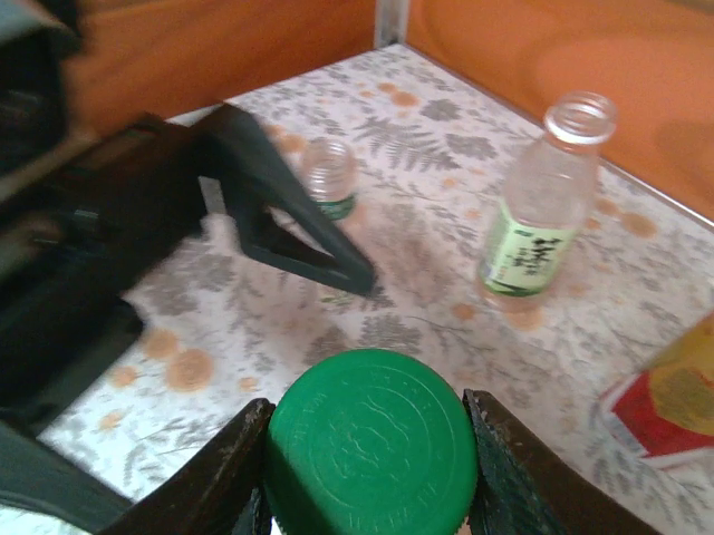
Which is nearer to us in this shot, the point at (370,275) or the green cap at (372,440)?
The green cap at (372,440).
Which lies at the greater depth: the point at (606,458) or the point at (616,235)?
The point at (616,235).
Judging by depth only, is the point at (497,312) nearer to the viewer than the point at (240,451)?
No.
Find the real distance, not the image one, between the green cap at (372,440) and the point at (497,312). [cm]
36.0 centimeters.
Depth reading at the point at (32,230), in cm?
12.7 centimeters.
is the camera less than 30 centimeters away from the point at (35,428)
Yes.
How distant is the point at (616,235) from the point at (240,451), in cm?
51.4 centimeters.
